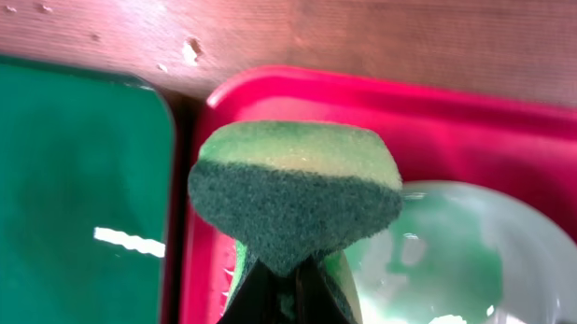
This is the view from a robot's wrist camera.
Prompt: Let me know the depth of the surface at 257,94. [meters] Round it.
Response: 0.17 m

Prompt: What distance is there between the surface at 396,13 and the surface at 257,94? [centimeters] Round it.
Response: 8 cm

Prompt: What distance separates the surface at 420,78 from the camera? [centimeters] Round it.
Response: 16 cm

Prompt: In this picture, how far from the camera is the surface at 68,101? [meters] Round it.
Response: 0.18 m

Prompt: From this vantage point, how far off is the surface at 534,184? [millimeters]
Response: 167 mm

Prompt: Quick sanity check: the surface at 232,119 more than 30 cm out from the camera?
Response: No

